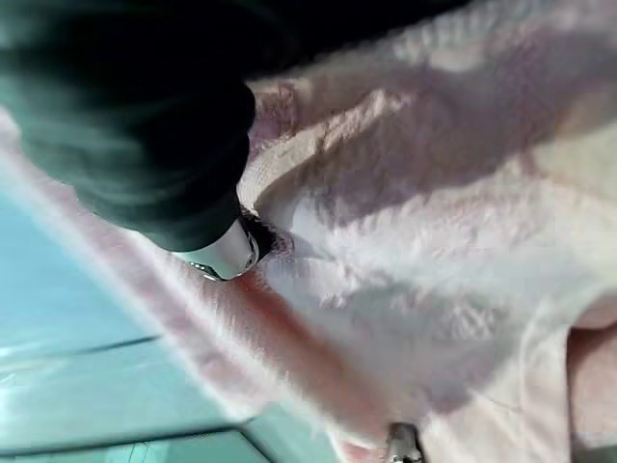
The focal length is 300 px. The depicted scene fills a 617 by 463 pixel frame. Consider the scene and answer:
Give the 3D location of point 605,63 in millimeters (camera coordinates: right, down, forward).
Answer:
(120, -70, 113)

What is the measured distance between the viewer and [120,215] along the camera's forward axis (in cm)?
7.7

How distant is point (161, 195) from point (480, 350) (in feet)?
0.597

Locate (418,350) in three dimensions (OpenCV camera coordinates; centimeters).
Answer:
(7.4, 6.2, 17.9)

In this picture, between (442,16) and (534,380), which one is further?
(534,380)

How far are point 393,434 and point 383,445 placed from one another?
0.036 feet

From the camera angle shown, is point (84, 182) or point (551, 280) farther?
point (551, 280)

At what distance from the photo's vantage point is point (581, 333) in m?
0.153

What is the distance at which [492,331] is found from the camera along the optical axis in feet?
0.537

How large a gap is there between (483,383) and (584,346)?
53 mm

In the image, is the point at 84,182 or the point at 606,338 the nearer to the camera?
the point at 84,182

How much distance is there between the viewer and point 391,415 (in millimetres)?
205

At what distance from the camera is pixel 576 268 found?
140 mm

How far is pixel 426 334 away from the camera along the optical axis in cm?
17.2

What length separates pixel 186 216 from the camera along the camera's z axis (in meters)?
0.077

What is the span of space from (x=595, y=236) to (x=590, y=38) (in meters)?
0.081

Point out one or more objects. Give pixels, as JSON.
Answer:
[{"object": "towel", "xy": [435, 192]}]

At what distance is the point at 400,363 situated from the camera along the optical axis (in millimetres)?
187
